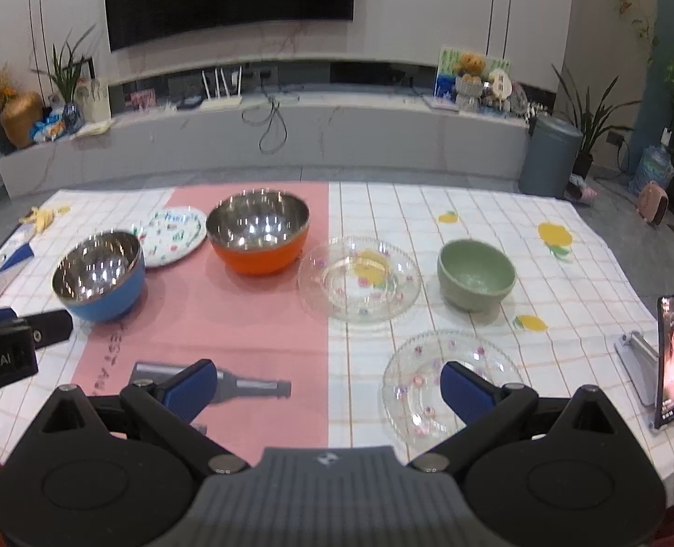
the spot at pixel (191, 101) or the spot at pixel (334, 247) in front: the spot at pixel (334, 247)
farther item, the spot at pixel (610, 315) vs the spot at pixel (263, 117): the spot at pixel (263, 117)
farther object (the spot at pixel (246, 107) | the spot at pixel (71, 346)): the spot at pixel (246, 107)
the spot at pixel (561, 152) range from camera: 4 ft
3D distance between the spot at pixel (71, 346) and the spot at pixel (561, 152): 6 ft
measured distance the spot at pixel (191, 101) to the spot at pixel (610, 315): 6 ft
